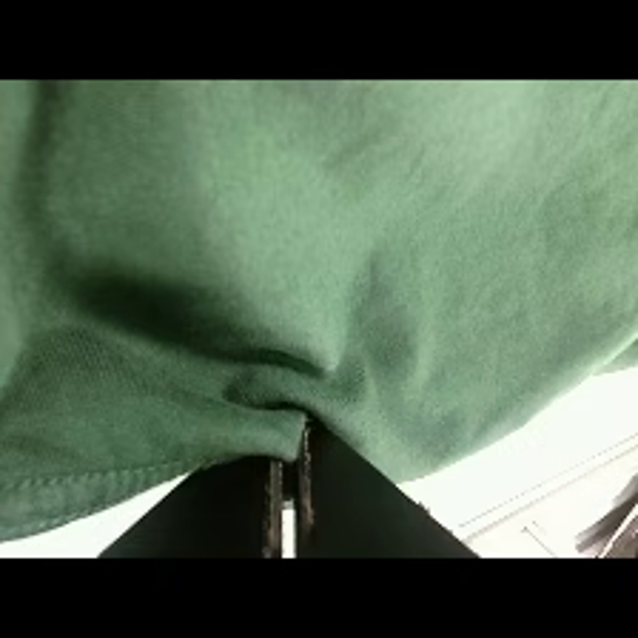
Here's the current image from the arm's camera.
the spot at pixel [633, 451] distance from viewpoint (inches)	17.4
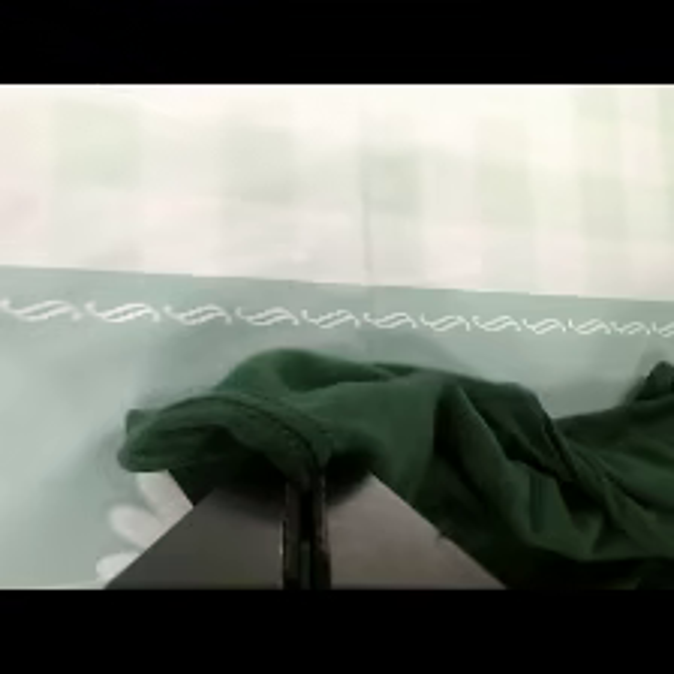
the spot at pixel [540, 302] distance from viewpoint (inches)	16.6
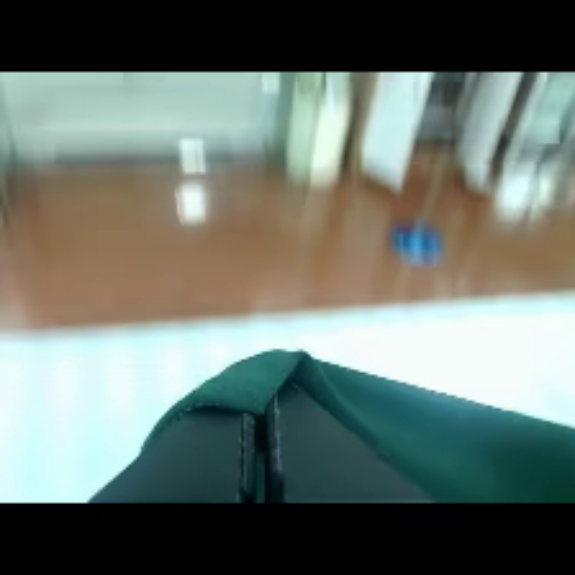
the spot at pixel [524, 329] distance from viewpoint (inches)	41.1
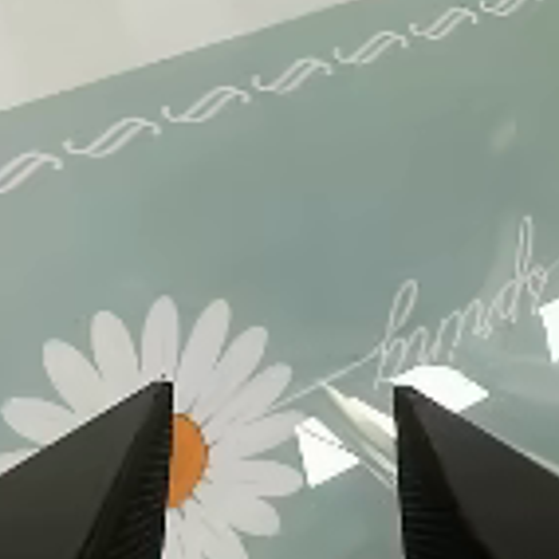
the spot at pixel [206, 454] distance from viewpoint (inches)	13.5
